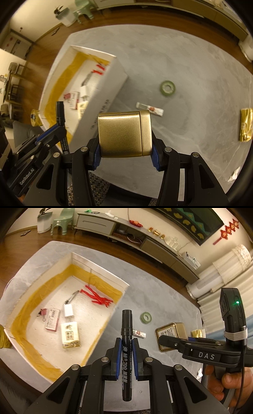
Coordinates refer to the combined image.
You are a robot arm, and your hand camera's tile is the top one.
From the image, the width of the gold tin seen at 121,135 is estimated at 5 cm.
